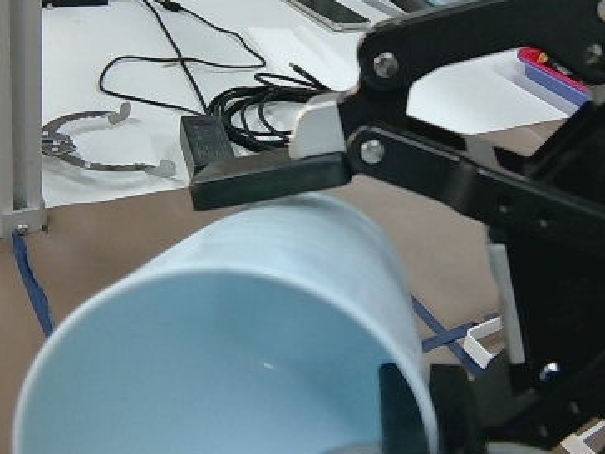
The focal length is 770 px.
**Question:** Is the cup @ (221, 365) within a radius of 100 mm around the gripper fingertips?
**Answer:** Yes

